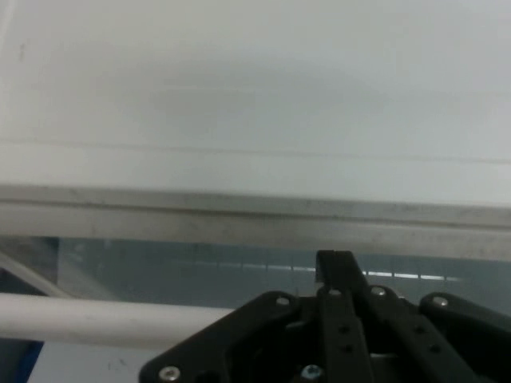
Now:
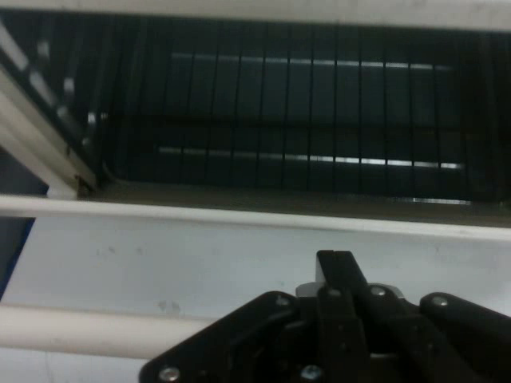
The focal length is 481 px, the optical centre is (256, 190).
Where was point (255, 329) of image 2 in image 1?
on the gripper
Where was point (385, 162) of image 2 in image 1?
[392, 274]
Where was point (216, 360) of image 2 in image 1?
on the gripper
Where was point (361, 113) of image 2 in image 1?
hidden
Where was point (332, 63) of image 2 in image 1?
hidden
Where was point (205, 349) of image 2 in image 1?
on the gripper
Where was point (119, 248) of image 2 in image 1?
[130, 360]
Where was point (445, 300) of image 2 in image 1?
on the gripper
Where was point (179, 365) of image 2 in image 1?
on the gripper
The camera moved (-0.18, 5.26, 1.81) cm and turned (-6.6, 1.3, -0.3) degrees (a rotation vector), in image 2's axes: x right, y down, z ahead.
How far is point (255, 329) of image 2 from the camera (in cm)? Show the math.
In image 1: it moves with the camera, so can't triangulate
Depth by eye ≈ 11.9 cm
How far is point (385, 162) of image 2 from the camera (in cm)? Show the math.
In image 1: (392, 274)
Lens distortion: small
Corrected for the turn = (392, 274) rotated by (6.6, -1.3, 0.3) degrees = (378, 218)
Shift in y = 218 - 162 = 56 px
Pixels from centre = 218 - 190 = 28 px
Depth = (focal length · move down - pixels from centre · move ahead) / shift = (481 · 5.26 - 28 · 1.81) / 56 = (2530.06 - 50.68) / 56 = 2479.38 / 56 = 44.3 cm
